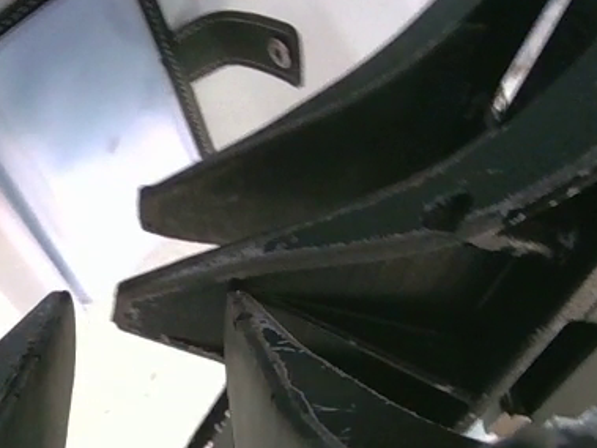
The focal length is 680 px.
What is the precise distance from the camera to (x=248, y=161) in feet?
0.573

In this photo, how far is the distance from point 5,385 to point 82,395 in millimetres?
182

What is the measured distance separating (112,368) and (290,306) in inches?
5.51

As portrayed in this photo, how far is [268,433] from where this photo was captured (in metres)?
0.088

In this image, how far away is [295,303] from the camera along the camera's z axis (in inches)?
5.92

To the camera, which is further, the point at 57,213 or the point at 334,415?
the point at 57,213

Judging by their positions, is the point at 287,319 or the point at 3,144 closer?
the point at 287,319

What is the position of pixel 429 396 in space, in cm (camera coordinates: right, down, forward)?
(2.7, 3.8, 15.7)

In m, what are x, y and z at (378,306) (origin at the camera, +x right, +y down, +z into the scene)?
(0.016, 0.018, 0.151)

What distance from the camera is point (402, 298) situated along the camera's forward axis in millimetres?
150

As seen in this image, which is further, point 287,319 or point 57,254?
point 57,254

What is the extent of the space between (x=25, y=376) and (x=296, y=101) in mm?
219

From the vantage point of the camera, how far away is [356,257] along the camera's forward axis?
0.449ft

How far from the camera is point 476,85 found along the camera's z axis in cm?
16.7

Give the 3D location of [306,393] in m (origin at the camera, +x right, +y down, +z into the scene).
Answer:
(0.001, 0.022, 0.090)

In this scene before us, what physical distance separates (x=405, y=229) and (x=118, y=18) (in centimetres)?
11.8

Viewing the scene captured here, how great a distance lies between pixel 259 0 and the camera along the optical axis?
25.2cm

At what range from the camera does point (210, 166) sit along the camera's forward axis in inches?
6.92

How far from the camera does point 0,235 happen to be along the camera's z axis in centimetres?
19.3

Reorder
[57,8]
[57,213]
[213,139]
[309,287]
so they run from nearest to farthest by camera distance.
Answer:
[309,287]
[57,8]
[57,213]
[213,139]

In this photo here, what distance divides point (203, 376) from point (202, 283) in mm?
181

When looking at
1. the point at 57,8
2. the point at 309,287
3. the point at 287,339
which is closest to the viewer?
the point at 287,339

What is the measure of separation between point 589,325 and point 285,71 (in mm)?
117
